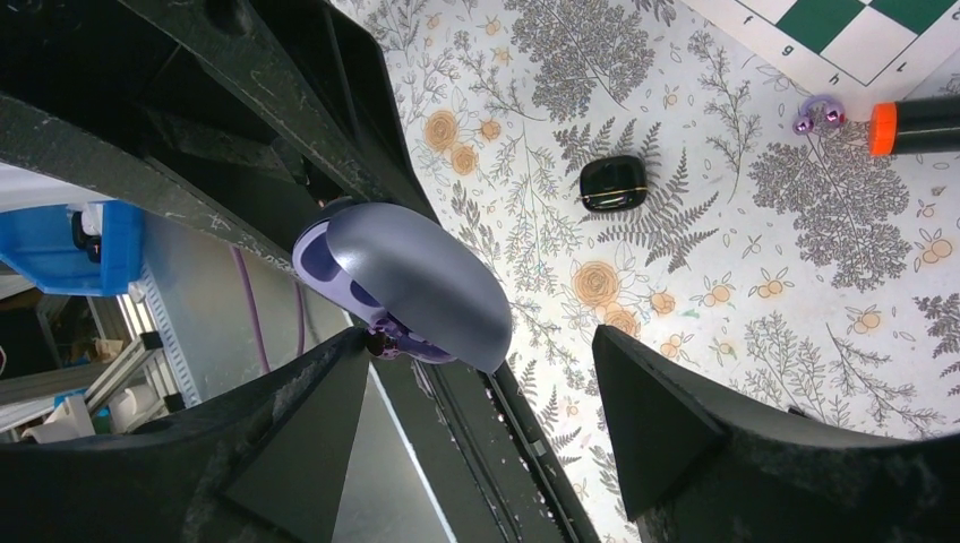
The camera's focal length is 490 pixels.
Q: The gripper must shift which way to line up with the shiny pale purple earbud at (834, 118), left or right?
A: right
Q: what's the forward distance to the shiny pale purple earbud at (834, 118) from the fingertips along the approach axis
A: ~8.1 inches
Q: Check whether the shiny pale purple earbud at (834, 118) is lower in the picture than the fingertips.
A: no
